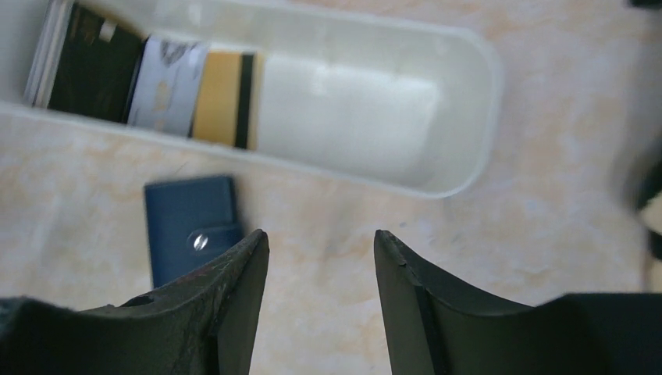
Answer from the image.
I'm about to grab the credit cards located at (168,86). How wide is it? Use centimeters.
5.6

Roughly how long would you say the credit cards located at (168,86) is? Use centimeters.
7.9

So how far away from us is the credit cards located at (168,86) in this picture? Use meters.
0.286

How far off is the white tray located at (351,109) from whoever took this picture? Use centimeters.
28.3

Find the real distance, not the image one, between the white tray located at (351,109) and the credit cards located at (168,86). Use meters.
0.158

